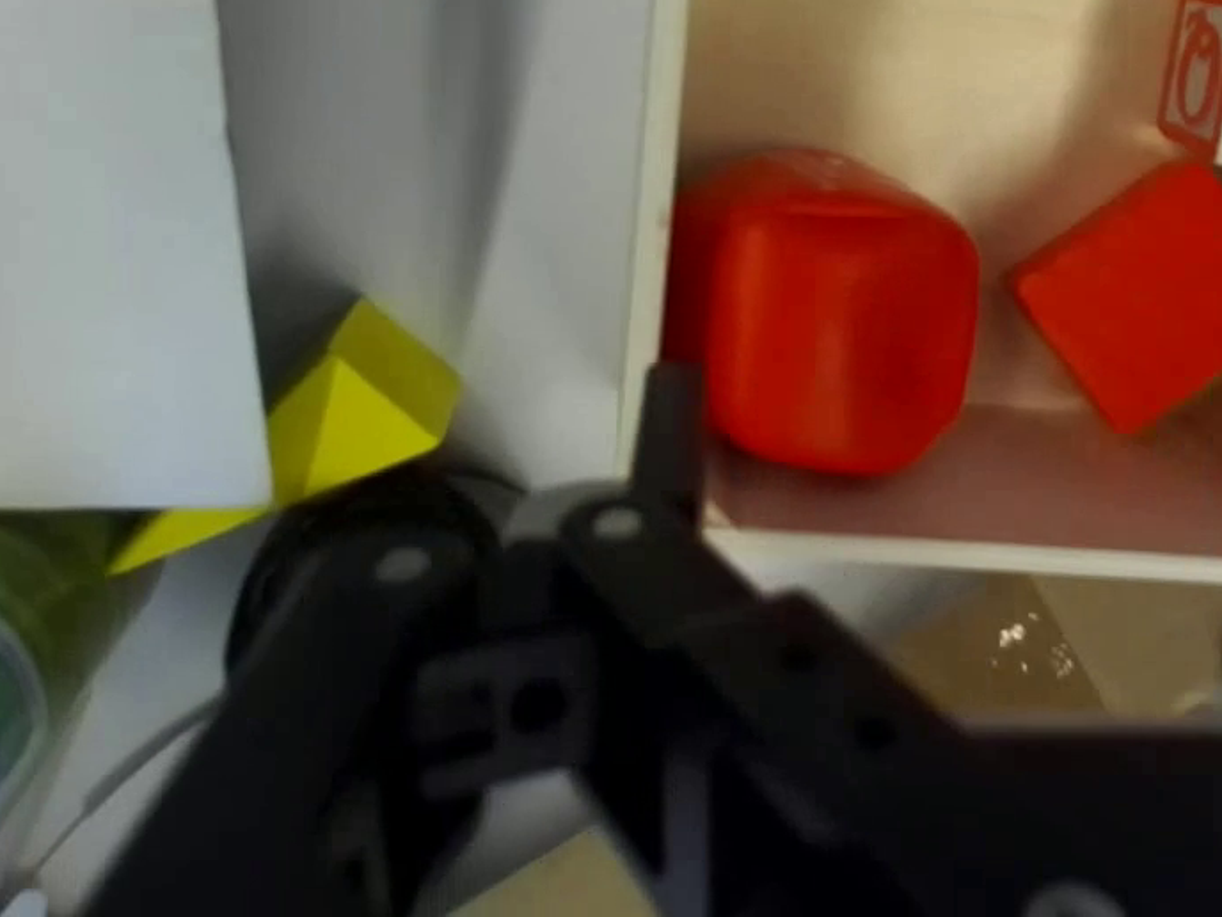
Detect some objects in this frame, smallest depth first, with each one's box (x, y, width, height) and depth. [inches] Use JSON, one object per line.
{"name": "red block", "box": [663, 151, 317, 325], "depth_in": 7.8}
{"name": "yellow block", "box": [112, 300, 348, 274], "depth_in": 8.7}

